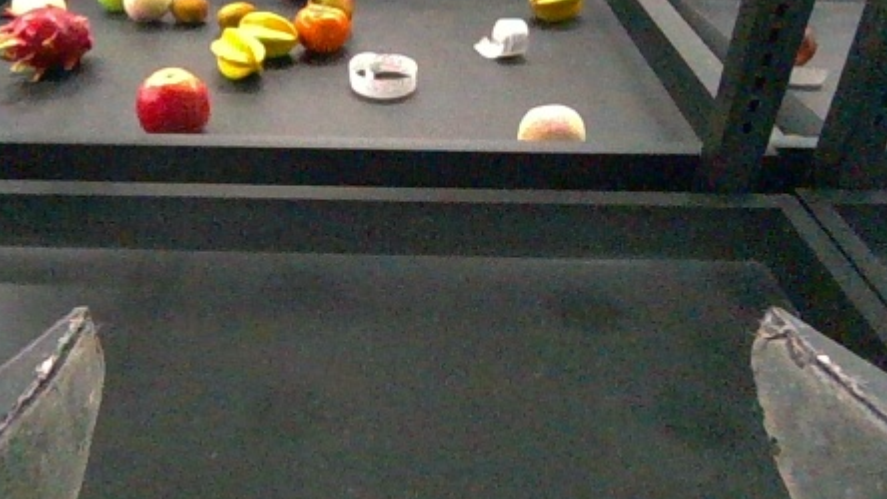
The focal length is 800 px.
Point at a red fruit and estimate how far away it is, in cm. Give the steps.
Pixel: (48, 38)
Endpoints: (1, 55), (88, 28)
Span in the image = √((88 - 1)² + (55 - 28)²) = 91 px
Physical span ≈ 13.2 cm
Distance = focal length · physical span / span in the image = 800 · 13.2 / 91 = 116.0 cm
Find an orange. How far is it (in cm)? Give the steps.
Pixel: (324, 28)
Endpoints: (296, 28), (350, 28)
Span in the image = 350 - 296 = 54 px
Physical span ≈ 8.5 cm
Distance = focal length · physical span / span in the image = 800 · 8.5 / 54 = 125.9 cm
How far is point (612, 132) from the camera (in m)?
1.029
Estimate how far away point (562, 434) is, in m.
0.631
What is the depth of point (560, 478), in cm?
59.7
